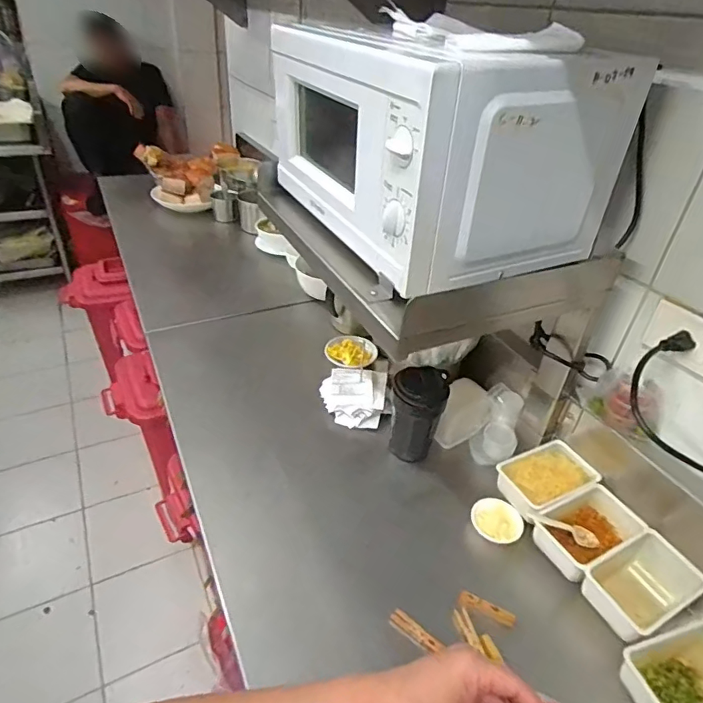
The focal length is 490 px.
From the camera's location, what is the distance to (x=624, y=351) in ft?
2.327

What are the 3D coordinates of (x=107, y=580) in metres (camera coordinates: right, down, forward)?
(-0.744, 0.697, 1.486)

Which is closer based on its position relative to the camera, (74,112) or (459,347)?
(459,347)

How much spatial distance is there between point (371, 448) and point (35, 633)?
3.915ft

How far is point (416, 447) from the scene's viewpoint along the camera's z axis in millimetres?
810

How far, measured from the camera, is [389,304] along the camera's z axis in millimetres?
595

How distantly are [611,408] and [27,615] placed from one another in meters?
1.598

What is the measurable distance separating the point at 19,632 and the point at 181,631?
0.435 meters

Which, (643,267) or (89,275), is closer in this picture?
(643,267)

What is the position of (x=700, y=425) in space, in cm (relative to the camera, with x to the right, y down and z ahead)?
(48.6, 10.3, 67.9)

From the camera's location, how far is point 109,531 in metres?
1.604

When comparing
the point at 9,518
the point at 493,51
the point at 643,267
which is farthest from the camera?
the point at 9,518

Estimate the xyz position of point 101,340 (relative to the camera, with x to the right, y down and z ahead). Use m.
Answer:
(-0.905, -0.040, 1.769)

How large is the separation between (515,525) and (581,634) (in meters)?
0.155

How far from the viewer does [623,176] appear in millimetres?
619

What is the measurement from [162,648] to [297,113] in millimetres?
1389

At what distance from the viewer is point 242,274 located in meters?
1.528

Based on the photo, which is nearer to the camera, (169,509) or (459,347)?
(459,347)

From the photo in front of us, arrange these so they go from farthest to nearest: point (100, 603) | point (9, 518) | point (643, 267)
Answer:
point (9, 518), point (100, 603), point (643, 267)

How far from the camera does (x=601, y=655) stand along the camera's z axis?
2.097ft

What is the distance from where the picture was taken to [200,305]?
1.320m

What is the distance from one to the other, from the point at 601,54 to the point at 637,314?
0.337m

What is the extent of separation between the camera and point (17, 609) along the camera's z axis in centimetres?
138.3
